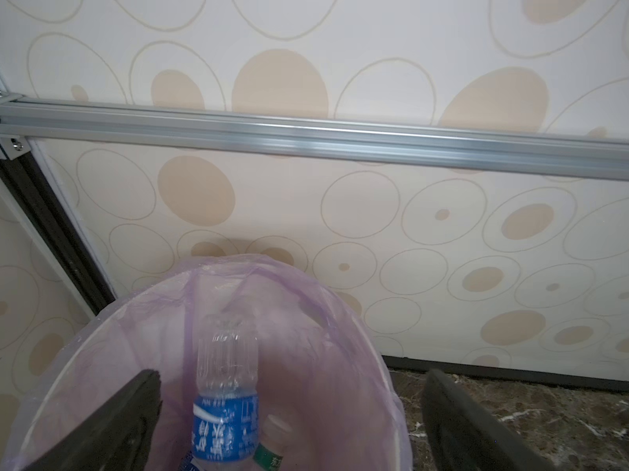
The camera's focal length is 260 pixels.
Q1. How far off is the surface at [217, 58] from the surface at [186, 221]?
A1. Around 8.4 inches

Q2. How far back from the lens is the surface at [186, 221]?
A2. Around 14.9 inches

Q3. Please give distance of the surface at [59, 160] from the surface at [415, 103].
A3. Around 17.3 inches

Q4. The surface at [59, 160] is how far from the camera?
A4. Around 12.4 inches

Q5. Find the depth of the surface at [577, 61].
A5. Around 10.3 inches

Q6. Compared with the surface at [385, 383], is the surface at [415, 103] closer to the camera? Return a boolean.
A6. False

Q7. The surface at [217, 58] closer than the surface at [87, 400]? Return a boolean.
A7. False

